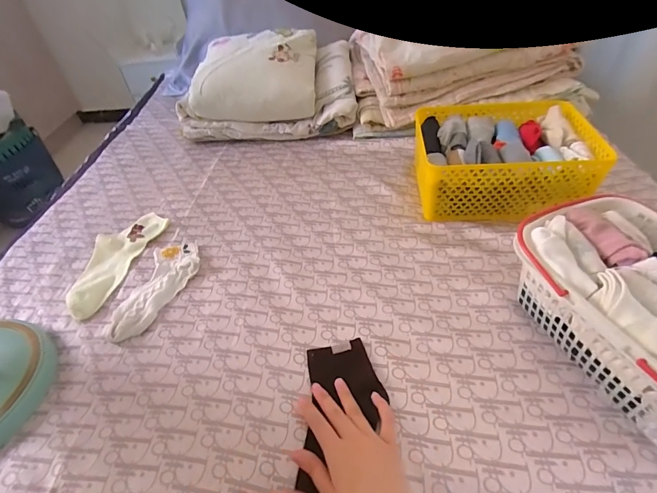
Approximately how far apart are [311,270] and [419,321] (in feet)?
0.598

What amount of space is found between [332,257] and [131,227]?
378 millimetres

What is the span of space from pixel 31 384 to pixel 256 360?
28.3 cm

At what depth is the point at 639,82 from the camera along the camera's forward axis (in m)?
1.199

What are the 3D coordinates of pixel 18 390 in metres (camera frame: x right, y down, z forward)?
(-0.380, 0.176, 0.444)

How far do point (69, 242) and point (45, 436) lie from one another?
1.171 feet

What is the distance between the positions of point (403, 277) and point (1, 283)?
65.1 centimetres

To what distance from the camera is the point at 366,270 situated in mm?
560

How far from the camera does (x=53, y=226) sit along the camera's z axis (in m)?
0.687

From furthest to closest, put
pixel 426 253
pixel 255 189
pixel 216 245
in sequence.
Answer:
1. pixel 255 189
2. pixel 216 245
3. pixel 426 253

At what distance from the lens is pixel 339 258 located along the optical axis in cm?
58.3

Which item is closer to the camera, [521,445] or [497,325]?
[521,445]

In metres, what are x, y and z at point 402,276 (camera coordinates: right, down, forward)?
(0.111, 0.046, 0.545)

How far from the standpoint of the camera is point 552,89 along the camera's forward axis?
771mm

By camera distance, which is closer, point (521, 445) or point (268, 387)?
point (521, 445)

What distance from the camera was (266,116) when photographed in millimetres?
811

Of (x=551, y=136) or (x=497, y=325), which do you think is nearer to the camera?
(x=497, y=325)

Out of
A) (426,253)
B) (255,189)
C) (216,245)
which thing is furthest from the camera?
(255,189)

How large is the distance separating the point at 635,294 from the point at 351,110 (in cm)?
60.6

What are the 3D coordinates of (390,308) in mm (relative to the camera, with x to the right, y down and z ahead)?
(87, 86, 507)

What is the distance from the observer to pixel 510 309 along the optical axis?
19.25 inches

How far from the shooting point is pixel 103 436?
42.0 cm

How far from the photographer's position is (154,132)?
93.1cm
